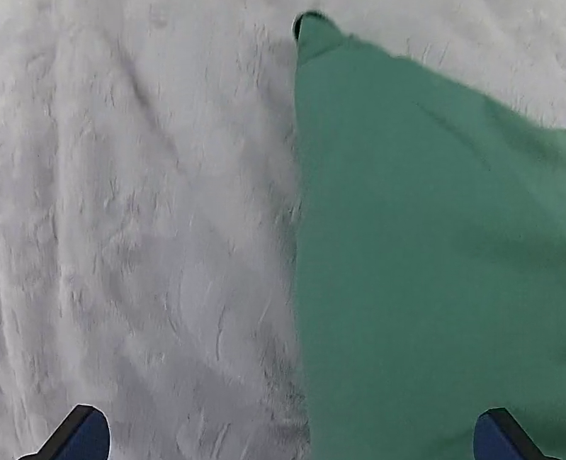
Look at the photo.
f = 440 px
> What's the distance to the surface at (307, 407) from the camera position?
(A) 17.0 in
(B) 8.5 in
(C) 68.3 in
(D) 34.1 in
B
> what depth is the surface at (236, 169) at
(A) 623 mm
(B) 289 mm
B
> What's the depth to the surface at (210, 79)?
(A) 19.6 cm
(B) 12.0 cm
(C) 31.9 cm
C
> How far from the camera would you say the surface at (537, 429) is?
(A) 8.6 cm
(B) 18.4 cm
B
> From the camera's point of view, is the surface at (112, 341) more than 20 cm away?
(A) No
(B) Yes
B
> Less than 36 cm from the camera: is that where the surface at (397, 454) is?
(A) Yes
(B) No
A
